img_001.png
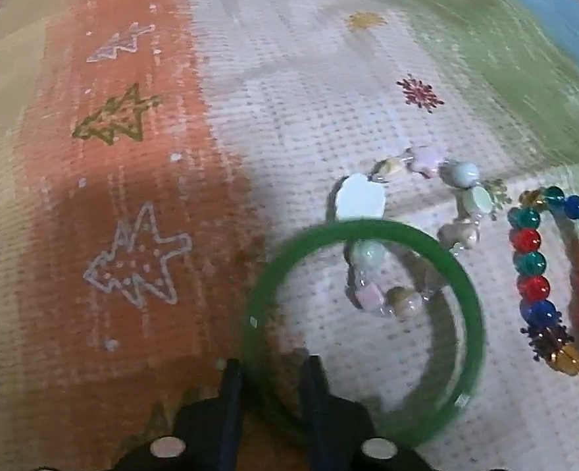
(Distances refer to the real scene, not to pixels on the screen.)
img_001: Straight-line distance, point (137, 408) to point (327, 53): 7 in.
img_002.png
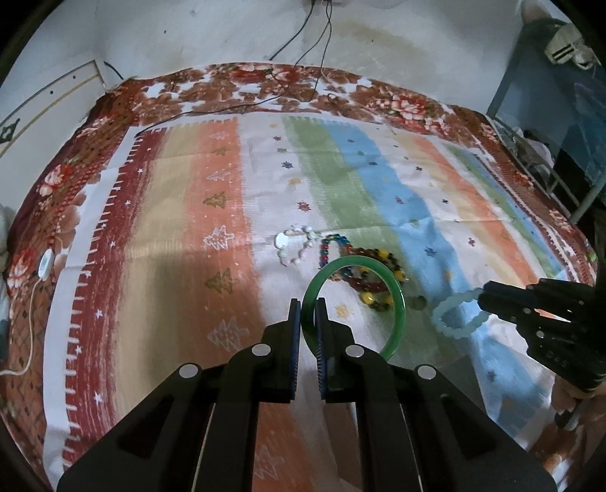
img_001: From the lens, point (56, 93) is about 7 in away.
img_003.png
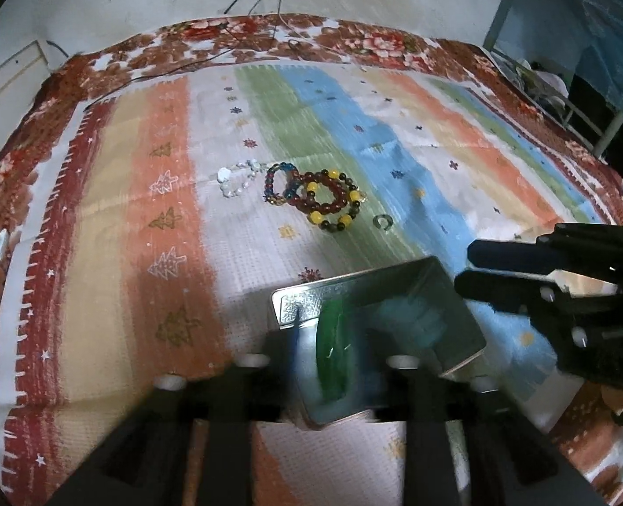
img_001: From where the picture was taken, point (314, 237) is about 5 in away.
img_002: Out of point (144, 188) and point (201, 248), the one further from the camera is point (144, 188).
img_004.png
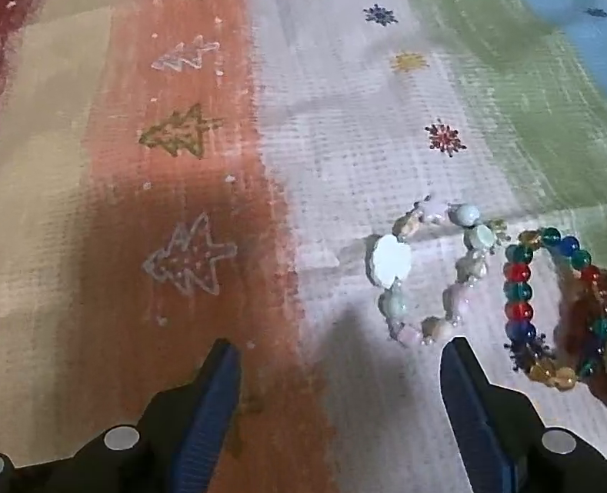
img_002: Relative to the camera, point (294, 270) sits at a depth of 11 in.
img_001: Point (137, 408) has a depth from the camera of 4 in.
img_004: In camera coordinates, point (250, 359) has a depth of 7 in.
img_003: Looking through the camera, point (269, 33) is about 27 in away.
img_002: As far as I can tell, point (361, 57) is 30 in from the camera.
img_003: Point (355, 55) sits 29 in from the camera.
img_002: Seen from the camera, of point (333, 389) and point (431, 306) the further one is point (431, 306).
